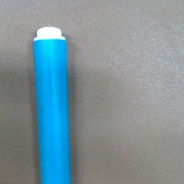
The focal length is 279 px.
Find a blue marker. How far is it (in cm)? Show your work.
Position in the image: (52, 133)
Endpoints: (38, 127), (69, 125)
Apparent size = √((69 - 38)² + (127 - 125)²) = 31 px
Actual size ≈ 1.5 cm
Depth = focal length × actual size / apparent size = 279 × 1.5 / 31 = 13.5 cm
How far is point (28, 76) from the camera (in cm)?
14.4
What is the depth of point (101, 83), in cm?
14.3
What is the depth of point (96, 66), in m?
0.142
